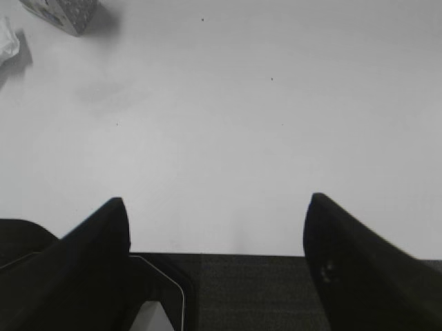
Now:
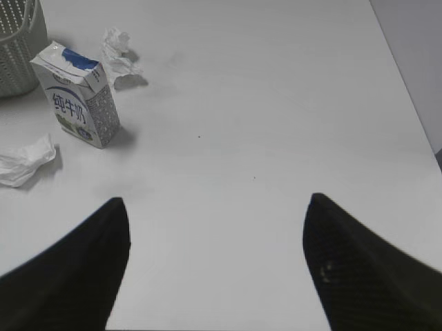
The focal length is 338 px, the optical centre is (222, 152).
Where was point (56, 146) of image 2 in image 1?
[19, 33]
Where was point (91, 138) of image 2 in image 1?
[61, 24]
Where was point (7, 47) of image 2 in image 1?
out of view
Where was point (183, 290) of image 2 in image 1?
[186, 212]
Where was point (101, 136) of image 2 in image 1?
[73, 21]
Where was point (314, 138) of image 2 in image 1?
[353, 23]
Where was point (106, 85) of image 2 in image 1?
out of view
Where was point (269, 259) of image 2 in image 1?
[283, 179]
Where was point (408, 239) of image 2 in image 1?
out of view
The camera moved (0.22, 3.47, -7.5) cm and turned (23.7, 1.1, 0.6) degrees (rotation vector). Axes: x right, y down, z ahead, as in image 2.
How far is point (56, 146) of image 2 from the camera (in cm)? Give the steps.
In image 1: (19, 33)
Lens distortion: small
With the camera's turn undone = (19, 33) rotated by (-23.7, -1.1, -0.6) degrees = (21, 179)
Shift in x = 21 − 56 = -35 px
Pixels from centre = 21 − 222 = -201 px
Depth = (focal length × move right − pixels from centre × move ahead) ÷ shift = (338 × 0.22 − (-201) × (-7.5)) ÷ (-35) = (74.36 − 1507.5) ÷ (-35) = -1433.14 ÷ (-35) = 40.9 cm
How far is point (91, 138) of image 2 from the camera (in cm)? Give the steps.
In image 1: (61, 24)
Lens distortion: small
With the camera's turn undone = (61, 24) rotated by (-23.7, -1.1, -0.6) degrees = (63, 171)
Shift in y = 171 − 138 = 33 px
Pixels from centre = 171 − 152 = 19 px
Depth = (focal length × move down − pixels from centre × move ahead) ÷ shift = (338 × 3.47 − 19 × (-7.5)) ÷ 33 = (1172.86 − (-142.5)) ÷ 33 = 1315.36 ÷ 33 = 39.9 cm
